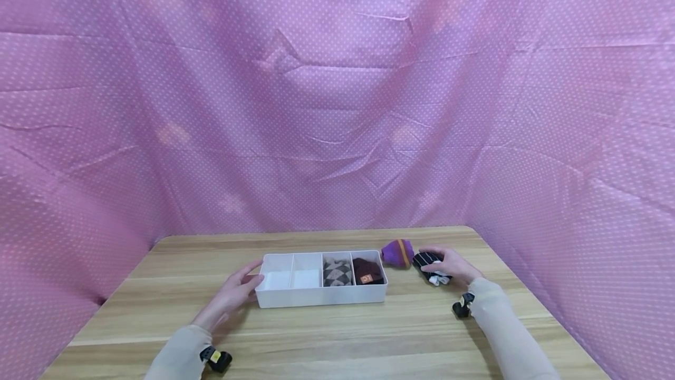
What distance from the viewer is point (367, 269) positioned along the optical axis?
600 mm

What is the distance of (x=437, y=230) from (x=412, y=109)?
1.442 ft

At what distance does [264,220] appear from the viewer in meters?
0.801

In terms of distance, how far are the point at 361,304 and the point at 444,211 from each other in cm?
43.9

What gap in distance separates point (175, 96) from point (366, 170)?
0.514 metres

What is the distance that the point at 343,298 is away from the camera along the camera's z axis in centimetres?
57.5

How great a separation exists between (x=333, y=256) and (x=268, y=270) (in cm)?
17.2

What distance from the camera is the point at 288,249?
2.377ft

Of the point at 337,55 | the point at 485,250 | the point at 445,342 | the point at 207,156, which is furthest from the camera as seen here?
the point at 485,250

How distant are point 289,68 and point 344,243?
0.527 m

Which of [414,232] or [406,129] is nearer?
[406,129]

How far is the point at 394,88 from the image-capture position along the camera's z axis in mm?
621

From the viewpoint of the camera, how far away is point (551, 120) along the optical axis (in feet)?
2.023

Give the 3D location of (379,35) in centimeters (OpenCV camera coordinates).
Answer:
(8.1, -37.0, 54.5)

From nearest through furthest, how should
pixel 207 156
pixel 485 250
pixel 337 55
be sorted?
pixel 337 55 < pixel 207 156 < pixel 485 250

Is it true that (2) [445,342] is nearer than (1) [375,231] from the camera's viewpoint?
Yes

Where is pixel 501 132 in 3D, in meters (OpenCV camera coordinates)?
(0.443, -0.180, 0.705)

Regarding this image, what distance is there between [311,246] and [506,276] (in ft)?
1.741

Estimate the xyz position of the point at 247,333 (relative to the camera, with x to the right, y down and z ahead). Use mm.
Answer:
(-194, 325, 518)

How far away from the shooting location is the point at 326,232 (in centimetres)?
83.3

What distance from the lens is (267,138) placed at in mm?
676

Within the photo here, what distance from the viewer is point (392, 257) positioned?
67.0 centimetres

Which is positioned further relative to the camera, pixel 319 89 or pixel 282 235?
pixel 282 235
